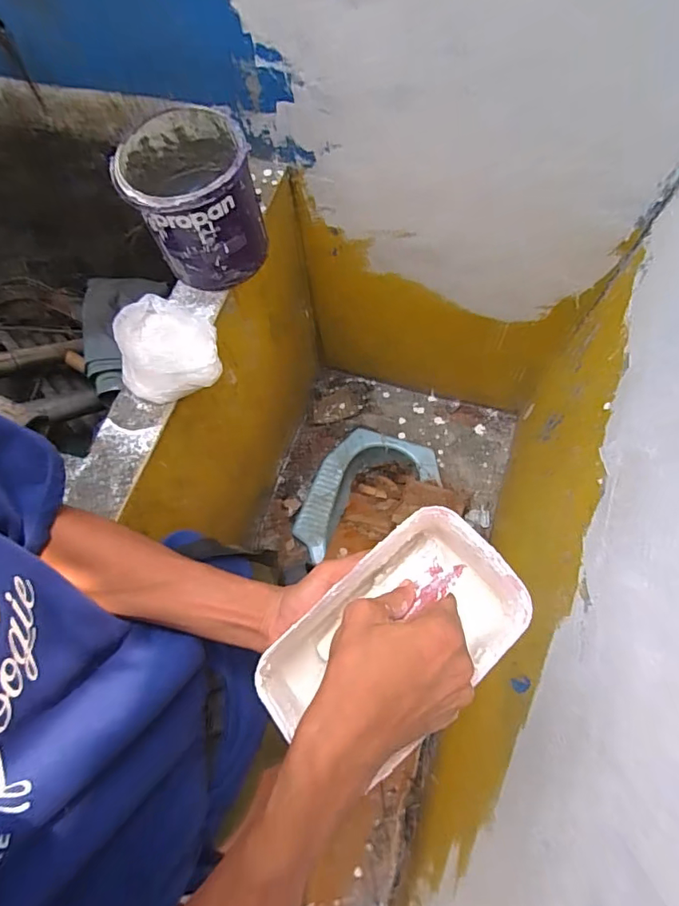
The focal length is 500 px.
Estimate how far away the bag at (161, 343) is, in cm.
74.5
